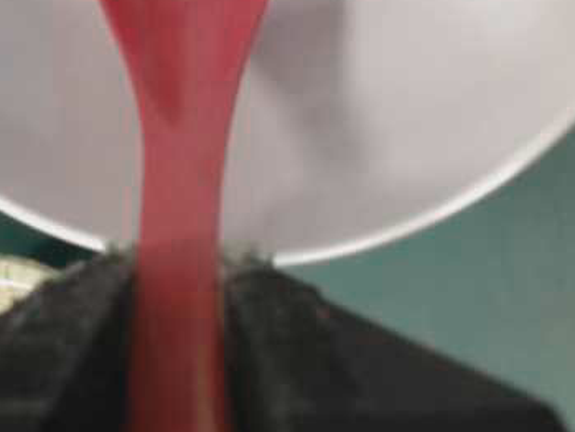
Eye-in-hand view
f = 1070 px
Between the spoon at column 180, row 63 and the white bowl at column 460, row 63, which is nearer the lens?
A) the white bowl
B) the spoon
B
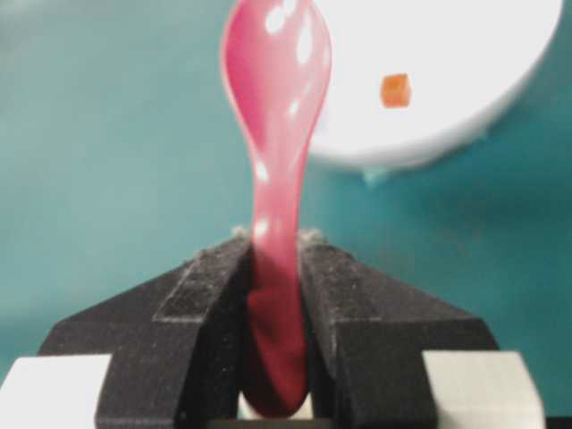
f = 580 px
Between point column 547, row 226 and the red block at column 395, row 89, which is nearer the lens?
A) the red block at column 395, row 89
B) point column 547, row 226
B
